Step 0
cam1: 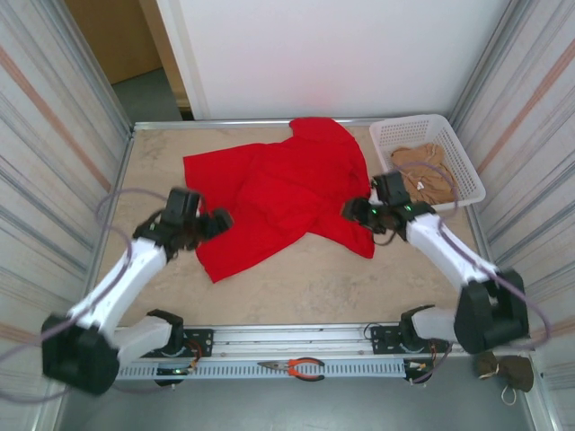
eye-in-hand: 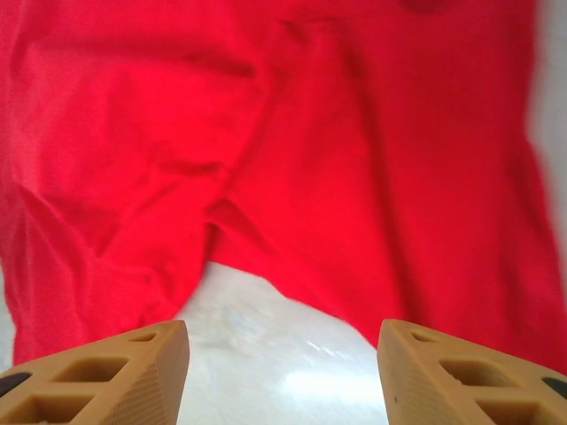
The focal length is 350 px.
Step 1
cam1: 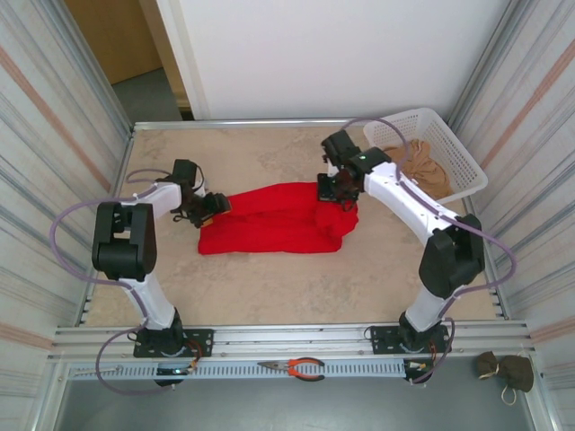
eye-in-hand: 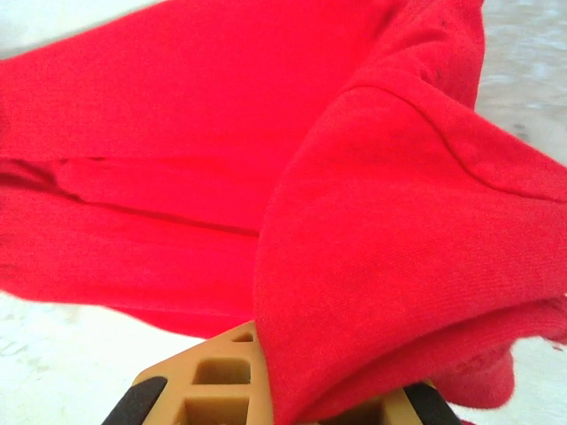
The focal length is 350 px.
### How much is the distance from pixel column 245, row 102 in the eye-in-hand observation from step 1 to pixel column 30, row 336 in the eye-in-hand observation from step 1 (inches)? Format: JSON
{"result_in": 11.9}

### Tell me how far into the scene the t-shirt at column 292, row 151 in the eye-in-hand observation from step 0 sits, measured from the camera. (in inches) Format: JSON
{"result_in": 8.2}

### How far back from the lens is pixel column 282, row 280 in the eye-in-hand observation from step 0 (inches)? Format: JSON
{"result_in": 8.6}

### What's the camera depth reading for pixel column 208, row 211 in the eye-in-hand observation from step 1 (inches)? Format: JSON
{"result_in": 9.8}

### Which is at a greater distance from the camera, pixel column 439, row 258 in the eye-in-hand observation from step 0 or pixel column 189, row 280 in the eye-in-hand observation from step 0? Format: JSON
{"result": "pixel column 189, row 280 in the eye-in-hand observation from step 0"}

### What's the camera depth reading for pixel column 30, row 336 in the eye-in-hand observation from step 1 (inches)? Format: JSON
{"result_in": 12.9}

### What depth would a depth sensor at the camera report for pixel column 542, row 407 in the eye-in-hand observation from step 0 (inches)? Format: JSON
{"result_in": 2.2}

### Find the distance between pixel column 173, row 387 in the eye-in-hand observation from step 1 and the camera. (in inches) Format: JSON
{"result_in": 2.4}

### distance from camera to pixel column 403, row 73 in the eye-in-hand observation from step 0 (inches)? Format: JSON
{"result_in": 6.7}

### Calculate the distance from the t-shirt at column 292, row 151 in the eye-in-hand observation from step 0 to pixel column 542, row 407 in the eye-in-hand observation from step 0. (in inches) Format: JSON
{"result_in": 6.7}

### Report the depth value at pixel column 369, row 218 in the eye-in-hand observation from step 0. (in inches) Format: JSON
{"result_in": 7.4}

